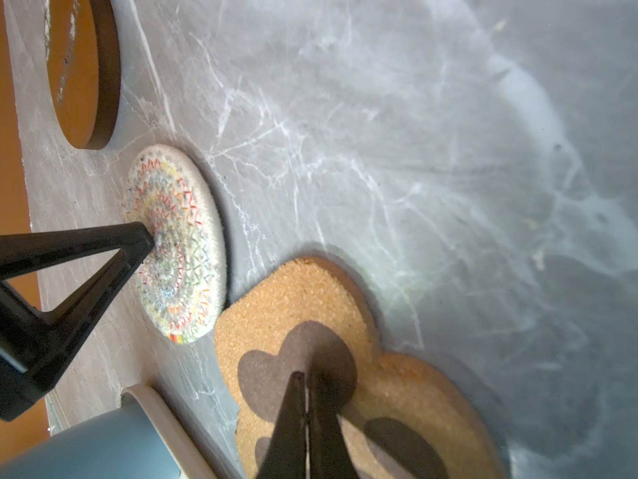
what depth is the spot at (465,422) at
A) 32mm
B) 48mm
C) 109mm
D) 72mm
D) 72mm
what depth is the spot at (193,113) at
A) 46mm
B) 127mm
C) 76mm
B) 127mm
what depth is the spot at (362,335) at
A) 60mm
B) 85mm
B) 85mm
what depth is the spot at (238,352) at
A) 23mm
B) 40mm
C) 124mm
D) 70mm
C) 124mm
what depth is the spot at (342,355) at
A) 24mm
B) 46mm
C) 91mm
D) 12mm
C) 91mm
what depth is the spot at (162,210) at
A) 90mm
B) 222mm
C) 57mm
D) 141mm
D) 141mm
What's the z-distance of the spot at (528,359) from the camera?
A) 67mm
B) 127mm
A) 67mm
